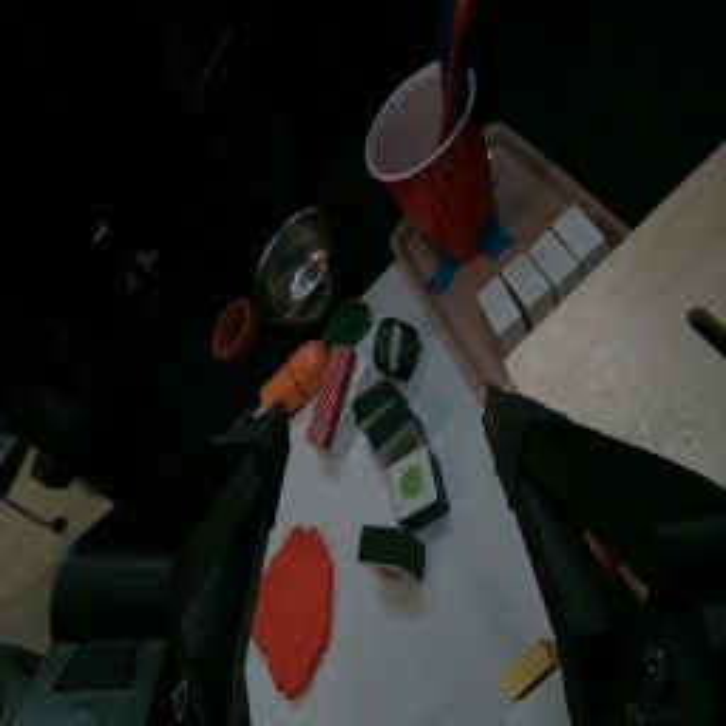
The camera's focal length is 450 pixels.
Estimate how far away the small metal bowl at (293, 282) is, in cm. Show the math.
True size ≈ 12.4 cm
Opposite edges: (292, 219), (292, 324)
Size in the image = 324 - 219 = 105 px
Depth = focal length × true size / size in the image = 450 × 12.4 / 105 = 53.1 cm
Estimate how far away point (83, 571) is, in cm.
7.1
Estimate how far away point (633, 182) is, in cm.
35.3
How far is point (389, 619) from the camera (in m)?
0.329
